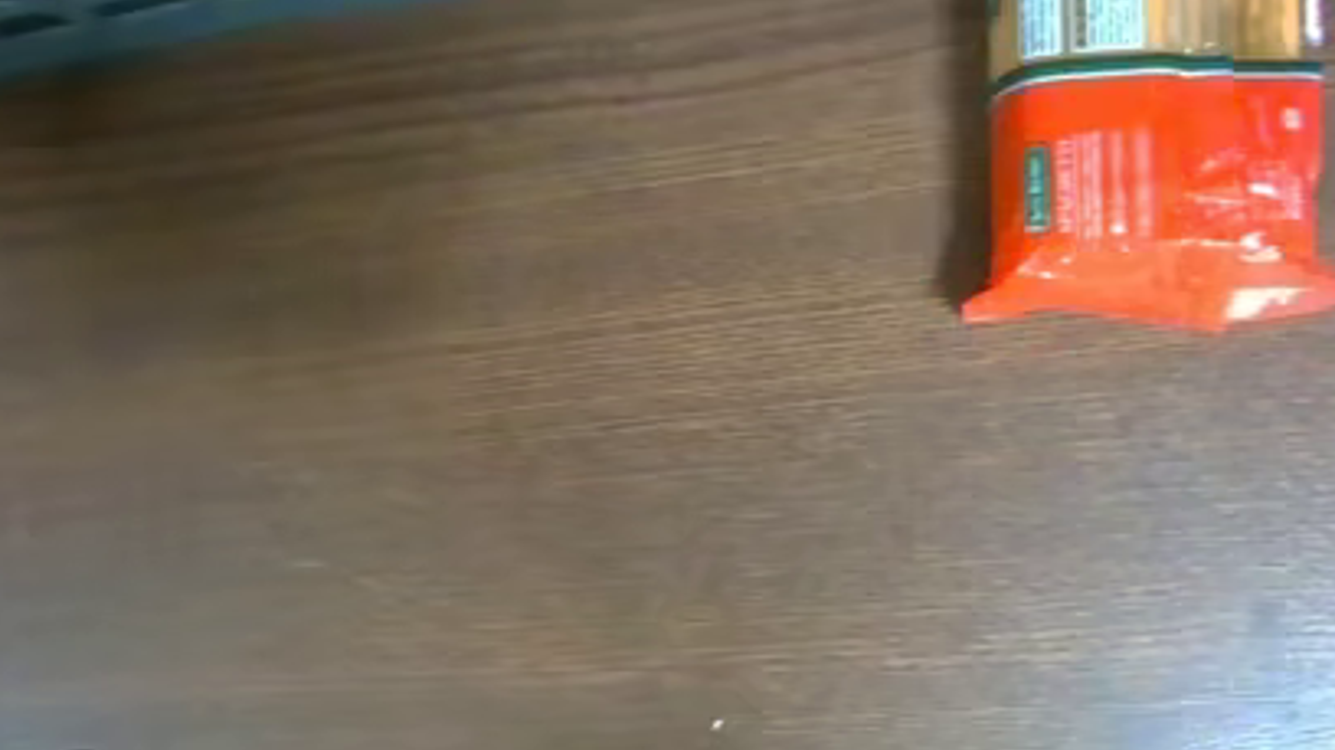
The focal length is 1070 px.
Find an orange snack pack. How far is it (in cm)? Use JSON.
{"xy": [1156, 8], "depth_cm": 28.2}
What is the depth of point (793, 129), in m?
0.330
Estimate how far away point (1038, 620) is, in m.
0.310
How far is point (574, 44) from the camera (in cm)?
34.4
